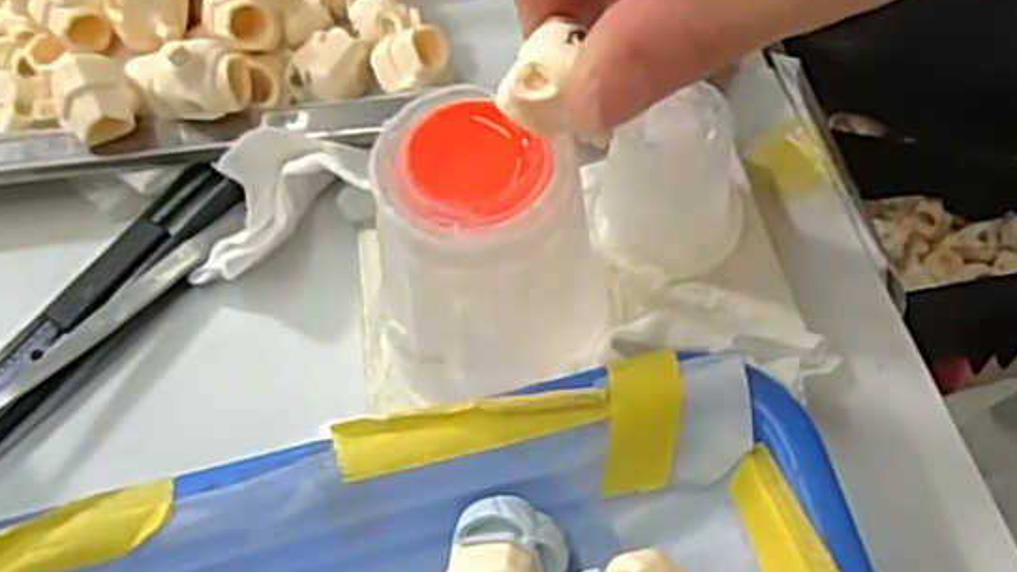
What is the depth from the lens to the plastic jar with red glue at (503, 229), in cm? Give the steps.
Edges: (466, 89), (466, 404)
Real size parallel to the image plane ≈ 6.6 cm
Size in the image = 404 − 89 = 315 px
Focal length ≈ 1050 px
Depth = focal length × real size / size in the image = 1050 × 6.6 / 315 = 22.0 cm
